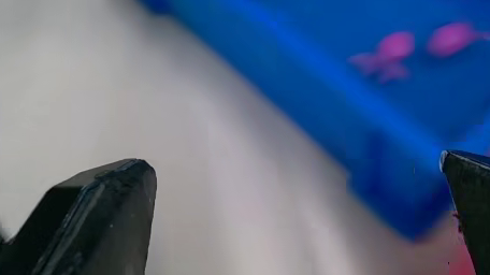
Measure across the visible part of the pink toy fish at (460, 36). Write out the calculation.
True span: about 1.8 cm
Edges: (455, 22), (465, 48)
Span in the image = sqrt((465 - 455)^2 + (48 - 22)^2) = 28 px
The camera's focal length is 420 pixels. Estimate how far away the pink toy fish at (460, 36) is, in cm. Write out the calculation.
Distance = focal length * true span / span in the image = 420 * 1.8 / 28 = 27.0 cm
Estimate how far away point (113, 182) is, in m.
0.074
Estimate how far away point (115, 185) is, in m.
0.073
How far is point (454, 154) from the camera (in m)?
0.096
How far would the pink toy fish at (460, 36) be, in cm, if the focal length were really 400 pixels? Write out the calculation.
Distance = focal length * true span / span in the image = 400 * 1.8 / 28 = 25.7 cm
